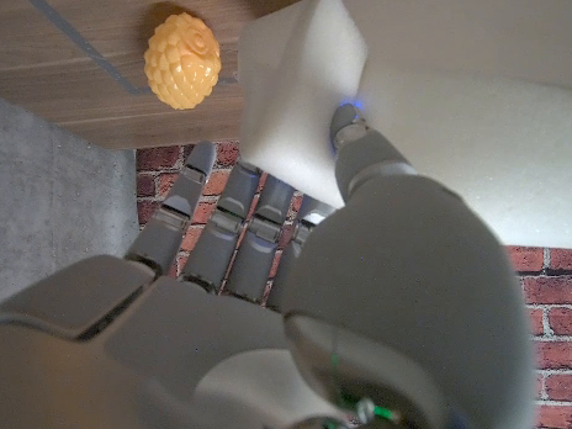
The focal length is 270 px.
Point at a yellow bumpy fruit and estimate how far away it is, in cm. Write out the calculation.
Pixel: (183, 61)
Endpoints: (151, 88), (213, 36)
Size in the image = sqrt((213 - 151)^2 + (88 - 36)^2) = 81 px
Physical size ≈ 9.4 cm
Distance from the camera = focal length * physical size / size in the image = 270 * 9.4 / 81 = 31.3 cm
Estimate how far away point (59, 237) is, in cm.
58.8
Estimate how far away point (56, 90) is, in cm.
45.7
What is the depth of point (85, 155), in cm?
67.2
